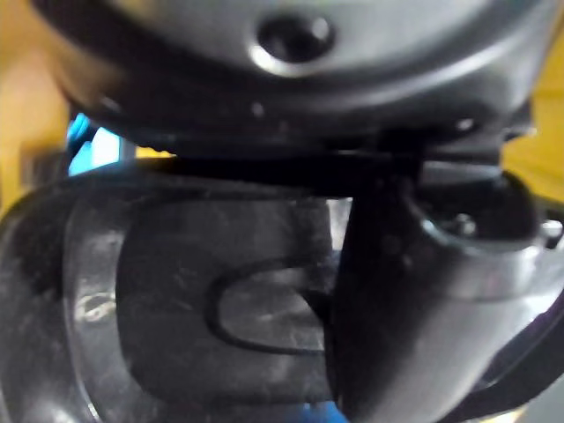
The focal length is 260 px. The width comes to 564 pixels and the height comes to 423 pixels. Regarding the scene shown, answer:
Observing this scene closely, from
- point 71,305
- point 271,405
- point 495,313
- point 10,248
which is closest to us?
point 495,313

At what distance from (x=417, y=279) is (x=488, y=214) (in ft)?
0.047

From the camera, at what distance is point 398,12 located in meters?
0.042

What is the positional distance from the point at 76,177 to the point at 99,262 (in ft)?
0.111

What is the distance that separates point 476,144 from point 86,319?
12.4 centimetres

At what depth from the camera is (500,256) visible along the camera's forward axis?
0.111 ft

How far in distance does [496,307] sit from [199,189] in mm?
69

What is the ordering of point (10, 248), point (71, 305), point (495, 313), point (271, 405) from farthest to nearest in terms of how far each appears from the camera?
point (271, 405) → point (71, 305) → point (10, 248) → point (495, 313)

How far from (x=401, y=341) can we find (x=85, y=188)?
8.4cm

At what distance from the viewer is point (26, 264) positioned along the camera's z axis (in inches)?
2.88

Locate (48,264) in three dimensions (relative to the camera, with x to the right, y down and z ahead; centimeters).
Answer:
(-7.5, 1.1, 7.9)

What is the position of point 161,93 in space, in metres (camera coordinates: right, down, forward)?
(-0.021, -0.021, 0.041)

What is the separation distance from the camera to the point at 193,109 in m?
0.043

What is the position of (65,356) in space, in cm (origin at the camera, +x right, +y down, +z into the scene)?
(-7.9, 4.4, 8.9)

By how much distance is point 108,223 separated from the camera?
83 millimetres

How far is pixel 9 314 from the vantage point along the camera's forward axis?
0.070 m

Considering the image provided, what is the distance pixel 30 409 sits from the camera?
0.078m

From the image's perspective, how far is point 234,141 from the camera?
0.049m

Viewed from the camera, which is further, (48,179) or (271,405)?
(271,405)

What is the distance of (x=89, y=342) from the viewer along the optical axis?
0.095 m

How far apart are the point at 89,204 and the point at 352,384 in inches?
3.45

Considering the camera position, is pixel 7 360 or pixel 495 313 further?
pixel 7 360

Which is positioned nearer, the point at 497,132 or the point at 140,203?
the point at 497,132
